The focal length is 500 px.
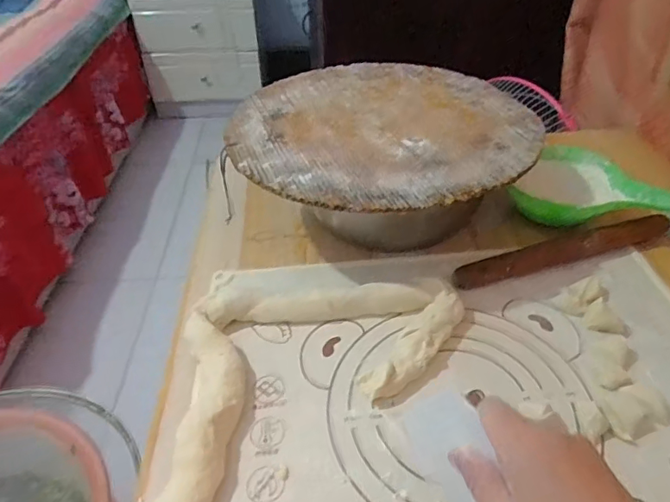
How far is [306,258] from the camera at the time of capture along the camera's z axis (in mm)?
600

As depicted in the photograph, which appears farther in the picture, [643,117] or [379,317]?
[643,117]

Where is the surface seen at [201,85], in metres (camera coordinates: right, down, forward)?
(-0.526, -0.654, 1.991)

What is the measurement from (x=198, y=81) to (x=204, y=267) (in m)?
1.593

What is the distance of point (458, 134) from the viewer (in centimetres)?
56.3

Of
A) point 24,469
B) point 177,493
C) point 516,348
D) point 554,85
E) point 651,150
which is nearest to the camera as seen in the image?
point 177,493

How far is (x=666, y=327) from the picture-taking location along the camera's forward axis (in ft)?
1.610

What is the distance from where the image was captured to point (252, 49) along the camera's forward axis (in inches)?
75.00

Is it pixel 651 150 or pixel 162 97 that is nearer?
pixel 651 150

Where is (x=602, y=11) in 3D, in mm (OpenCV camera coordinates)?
(468, -420, 852)

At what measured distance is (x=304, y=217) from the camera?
65.5 centimetres

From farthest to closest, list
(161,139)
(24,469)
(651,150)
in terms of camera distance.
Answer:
1. (161,139)
2. (651,150)
3. (24,469)

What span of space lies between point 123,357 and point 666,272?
1123 millimetres

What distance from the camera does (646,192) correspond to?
57.2cm

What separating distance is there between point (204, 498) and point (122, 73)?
171.0cm

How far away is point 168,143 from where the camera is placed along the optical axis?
1.933 m

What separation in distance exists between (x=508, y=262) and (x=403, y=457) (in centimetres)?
25.1

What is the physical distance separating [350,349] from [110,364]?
892 millimetres

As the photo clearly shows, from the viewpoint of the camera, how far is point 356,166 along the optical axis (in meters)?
0.510

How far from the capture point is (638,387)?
428 mm

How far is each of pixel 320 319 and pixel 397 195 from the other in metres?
0.153

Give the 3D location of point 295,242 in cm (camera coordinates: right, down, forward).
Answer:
(-4.9, -1.0, 62.4)

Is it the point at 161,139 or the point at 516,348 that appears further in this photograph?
the point at 161,139
